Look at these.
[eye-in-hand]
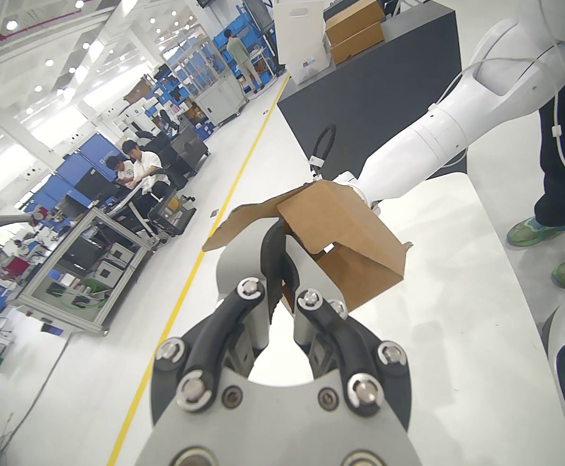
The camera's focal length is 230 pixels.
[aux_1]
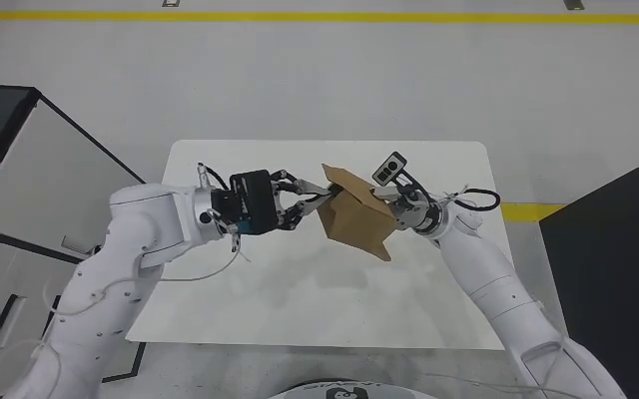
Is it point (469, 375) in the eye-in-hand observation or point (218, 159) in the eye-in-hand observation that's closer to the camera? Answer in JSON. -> {"result": "point (469, 375) in the eye-in-hand observation"}
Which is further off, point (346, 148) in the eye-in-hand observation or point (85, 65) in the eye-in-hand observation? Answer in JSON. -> {"result": "point (85, 65) in the eye-in-hand observation"}
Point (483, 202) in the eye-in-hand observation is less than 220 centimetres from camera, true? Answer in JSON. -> {"result": true}
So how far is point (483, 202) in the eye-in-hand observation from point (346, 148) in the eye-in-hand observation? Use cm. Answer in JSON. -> {"result_cm": 81.4}
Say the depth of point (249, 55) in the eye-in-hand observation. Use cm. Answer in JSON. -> {"result_cm": 571.4}
